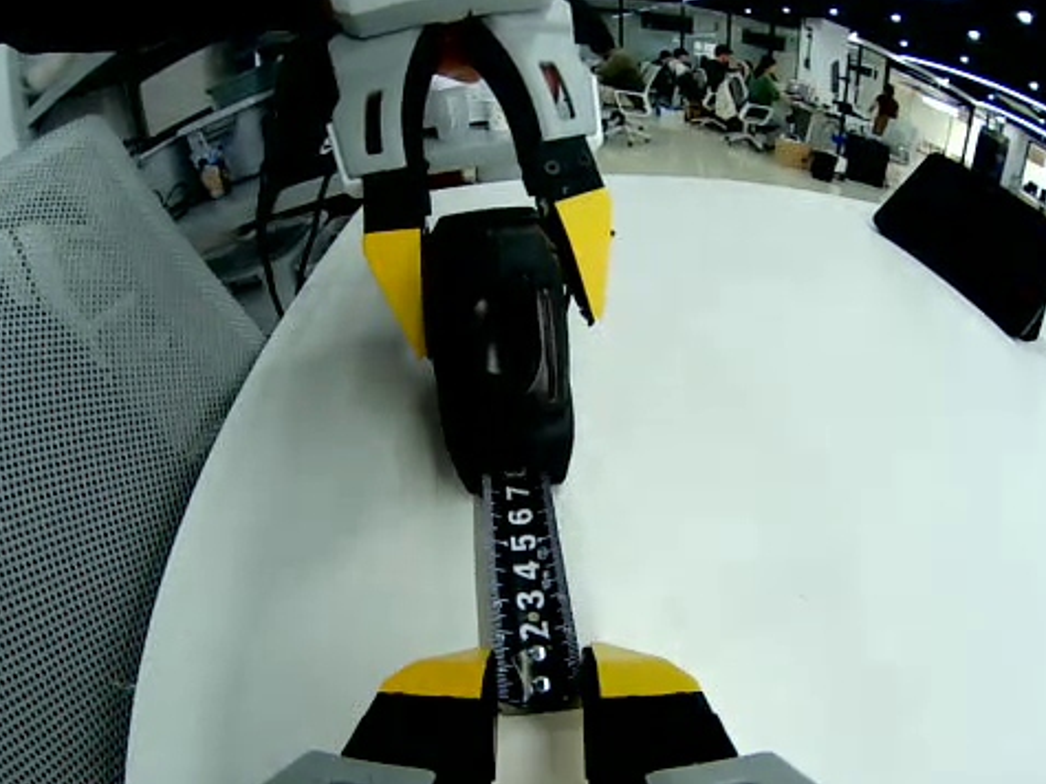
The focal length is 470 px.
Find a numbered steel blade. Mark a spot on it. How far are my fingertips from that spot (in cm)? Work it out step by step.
Where the fingertips would meet: pixel (539, 645), depth ≈ 12.5 cm
Numbered steel blade: pixel (531, 606), depth ≈ 12.8 cm
Forward = object depth − fingertip depth = 12.8 − 12.5 = 0.3 cm
Right of the fingertips ≈ -0.2 cm
Down from the fingertips ≈ -1.1 cm
Total distance = √(forward² + right² + down²) = √(0.3² + (-0.2)² + (-1.1)²) = 1.2 cm
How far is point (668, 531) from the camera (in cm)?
15.4
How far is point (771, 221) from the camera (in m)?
0.367
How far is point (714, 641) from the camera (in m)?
0.124
